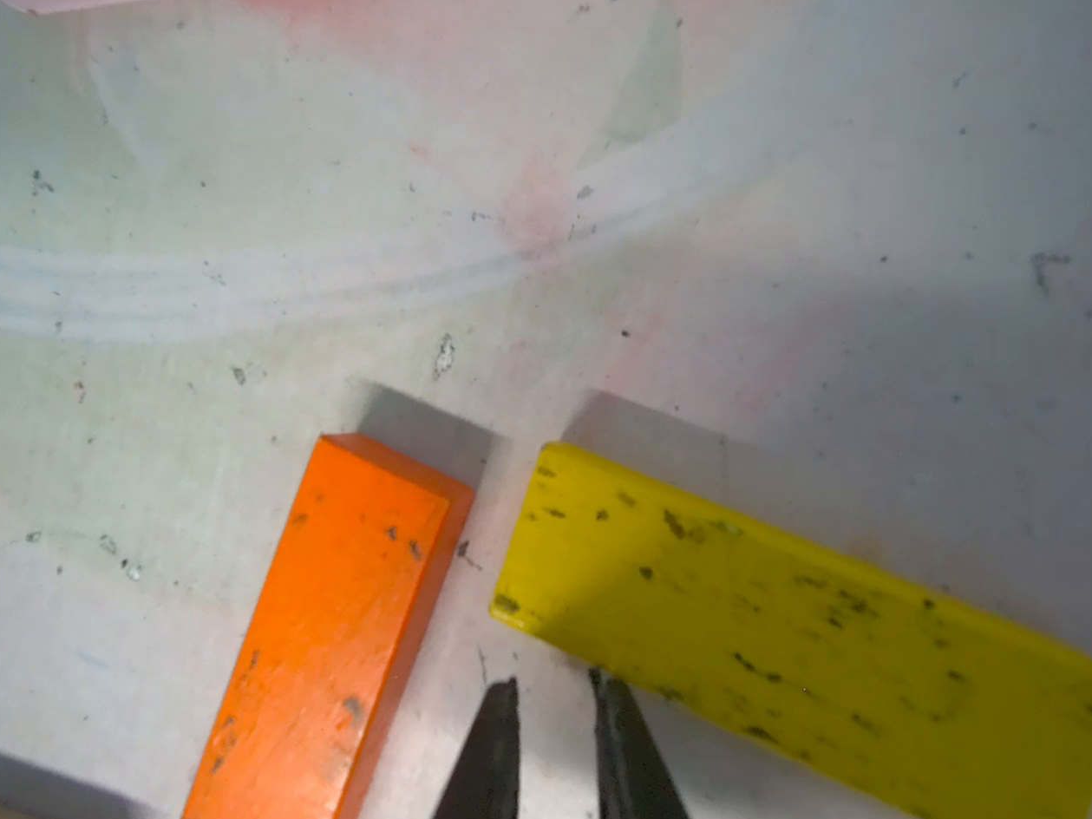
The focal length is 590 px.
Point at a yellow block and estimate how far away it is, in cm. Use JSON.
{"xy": [810, 645], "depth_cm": 8.9}
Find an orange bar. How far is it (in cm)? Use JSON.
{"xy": [333, 645], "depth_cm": 10.5}
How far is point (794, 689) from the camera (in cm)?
8.9
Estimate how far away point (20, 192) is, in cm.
14.5
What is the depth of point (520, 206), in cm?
11.7
